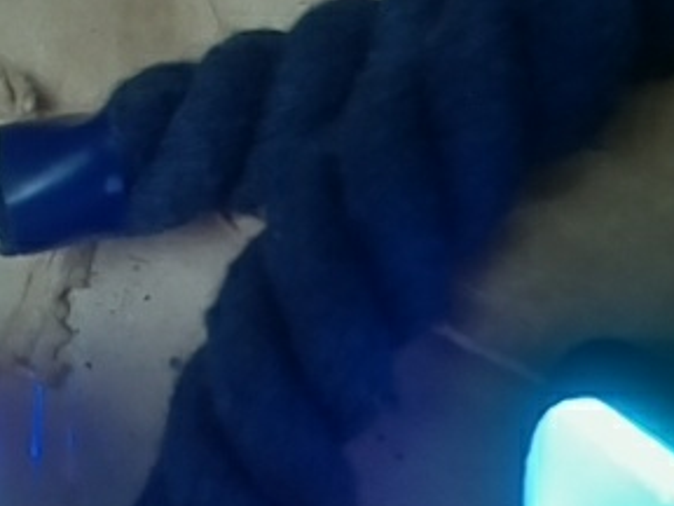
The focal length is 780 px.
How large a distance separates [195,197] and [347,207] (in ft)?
0.042

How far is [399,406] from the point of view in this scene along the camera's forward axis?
8.1 centimetres

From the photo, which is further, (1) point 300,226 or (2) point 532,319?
(2) point 532,319

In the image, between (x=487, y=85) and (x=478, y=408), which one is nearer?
(x=487, y=85)

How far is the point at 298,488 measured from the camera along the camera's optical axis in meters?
0.065

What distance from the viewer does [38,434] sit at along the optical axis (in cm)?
7.9

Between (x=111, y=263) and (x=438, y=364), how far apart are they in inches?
1.37

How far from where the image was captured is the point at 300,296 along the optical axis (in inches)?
2.43

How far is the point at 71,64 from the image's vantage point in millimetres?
78

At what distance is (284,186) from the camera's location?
0.206 ft

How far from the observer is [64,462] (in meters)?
0.079

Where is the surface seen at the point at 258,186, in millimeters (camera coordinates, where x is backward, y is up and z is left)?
(-65, 5, 6)

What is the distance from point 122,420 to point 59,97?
3.4 cm

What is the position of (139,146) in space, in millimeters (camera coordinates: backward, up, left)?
(-64, 9, 17)

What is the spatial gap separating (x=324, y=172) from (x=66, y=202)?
0.071 feet

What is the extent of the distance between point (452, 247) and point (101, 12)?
45 millimetres

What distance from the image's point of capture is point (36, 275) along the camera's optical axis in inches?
3.11

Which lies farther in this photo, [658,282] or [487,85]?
[658,282]

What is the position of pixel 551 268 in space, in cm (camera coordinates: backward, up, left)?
(-8.3, -0.1, -2.2)

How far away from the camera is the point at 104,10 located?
0.257ft
